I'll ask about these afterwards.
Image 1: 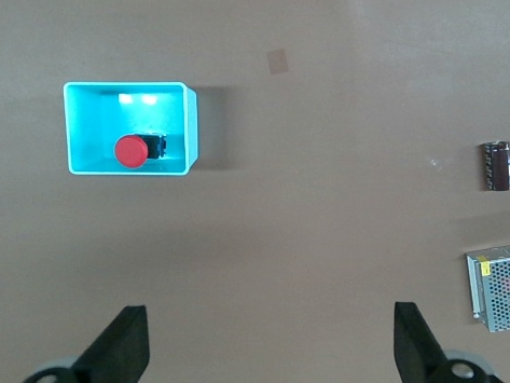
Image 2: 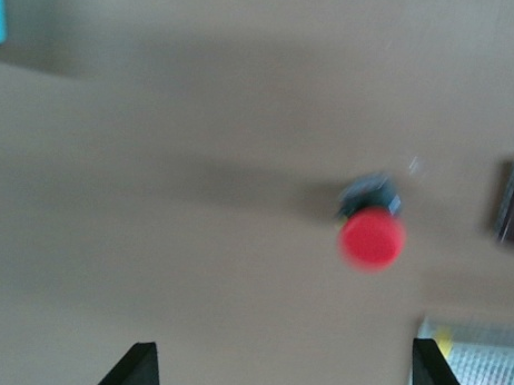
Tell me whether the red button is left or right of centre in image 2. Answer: right
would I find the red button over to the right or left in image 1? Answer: left
